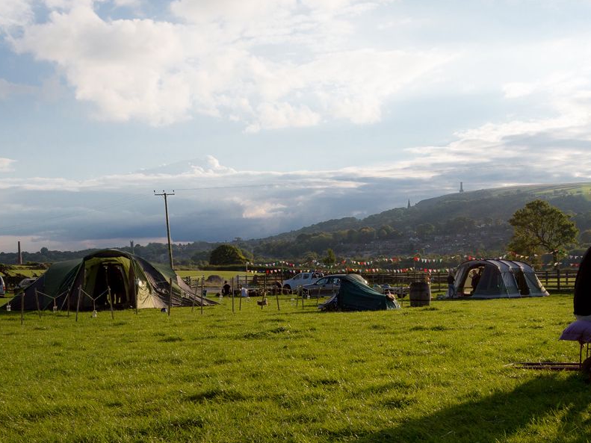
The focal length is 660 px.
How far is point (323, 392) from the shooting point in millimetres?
7079

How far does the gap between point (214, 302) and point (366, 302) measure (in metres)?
7.75

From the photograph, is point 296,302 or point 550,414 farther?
point 296,302

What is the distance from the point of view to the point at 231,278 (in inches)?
1912

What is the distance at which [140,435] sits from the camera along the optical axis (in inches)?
228

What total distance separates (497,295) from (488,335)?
49.0 ft

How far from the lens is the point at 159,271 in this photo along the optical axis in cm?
2363

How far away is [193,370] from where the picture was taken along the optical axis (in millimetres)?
8961

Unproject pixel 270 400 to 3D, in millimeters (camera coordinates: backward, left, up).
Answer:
(-6917, 221, -1874)

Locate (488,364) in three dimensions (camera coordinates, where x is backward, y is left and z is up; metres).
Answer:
(-8.07, -2.47, -1.84)

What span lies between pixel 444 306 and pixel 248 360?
493 inches

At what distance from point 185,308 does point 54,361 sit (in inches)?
512

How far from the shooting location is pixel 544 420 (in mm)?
5216

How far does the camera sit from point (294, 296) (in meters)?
40.0

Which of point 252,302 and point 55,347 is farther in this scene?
point 252,302

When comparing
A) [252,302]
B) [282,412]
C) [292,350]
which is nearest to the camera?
[282,412]

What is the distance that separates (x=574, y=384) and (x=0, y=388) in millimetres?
6806

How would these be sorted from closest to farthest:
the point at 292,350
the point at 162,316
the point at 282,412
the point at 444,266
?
1. the point at 282,412
2. the point at 292,350
3. the point at 162,316
4. the point at 444,266

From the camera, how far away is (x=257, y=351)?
10.7 m

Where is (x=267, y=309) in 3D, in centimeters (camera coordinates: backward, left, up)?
(-2308, 85, -310)

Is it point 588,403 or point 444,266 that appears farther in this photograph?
point 444,266

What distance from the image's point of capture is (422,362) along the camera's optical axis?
862 centimetres

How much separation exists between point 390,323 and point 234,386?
25.2ft
